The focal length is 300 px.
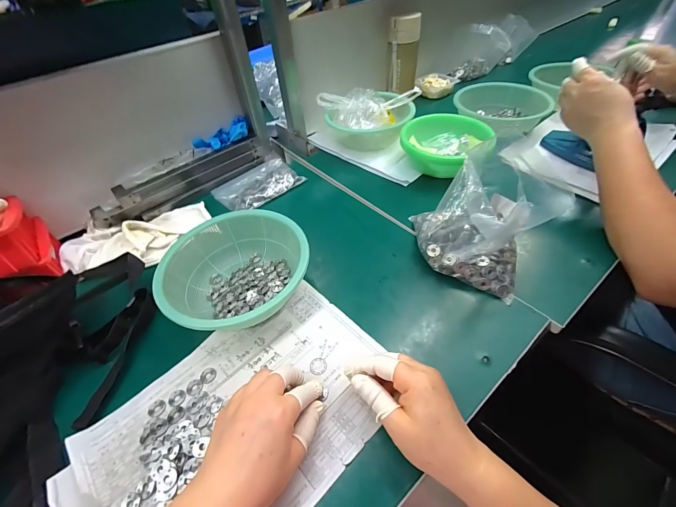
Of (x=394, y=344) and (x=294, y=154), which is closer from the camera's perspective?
(x=394, y=344)

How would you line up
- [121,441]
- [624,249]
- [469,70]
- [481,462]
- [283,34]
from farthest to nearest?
[469,70], [283,34], [624,249], [121,441], [481,462]

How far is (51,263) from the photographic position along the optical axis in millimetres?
424

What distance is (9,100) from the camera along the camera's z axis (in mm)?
424

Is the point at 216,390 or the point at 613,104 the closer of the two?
the point at 216,390

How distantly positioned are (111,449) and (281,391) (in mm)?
190

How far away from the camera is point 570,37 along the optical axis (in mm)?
1224

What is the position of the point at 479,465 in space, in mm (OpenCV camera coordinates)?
(110, 164, 235)

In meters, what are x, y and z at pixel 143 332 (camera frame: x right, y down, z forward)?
(-0.246, 0.100, 0.384)

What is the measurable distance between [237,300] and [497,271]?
33.7cm

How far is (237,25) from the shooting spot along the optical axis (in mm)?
495

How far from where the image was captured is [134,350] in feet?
1.215

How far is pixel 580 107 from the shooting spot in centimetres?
46.2

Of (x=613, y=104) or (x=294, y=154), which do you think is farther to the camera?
(x=294, y=154)

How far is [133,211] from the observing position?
0.531m

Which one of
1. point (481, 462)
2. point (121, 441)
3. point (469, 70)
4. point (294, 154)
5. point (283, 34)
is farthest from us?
point (469, 70)

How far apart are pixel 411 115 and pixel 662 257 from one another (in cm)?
45.6

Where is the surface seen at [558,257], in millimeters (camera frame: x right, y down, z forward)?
(325, 6, 446)

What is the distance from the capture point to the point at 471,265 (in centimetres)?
38.7

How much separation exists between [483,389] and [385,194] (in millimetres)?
351

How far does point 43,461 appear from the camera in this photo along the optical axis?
28.8cm

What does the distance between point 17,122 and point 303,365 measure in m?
0.548
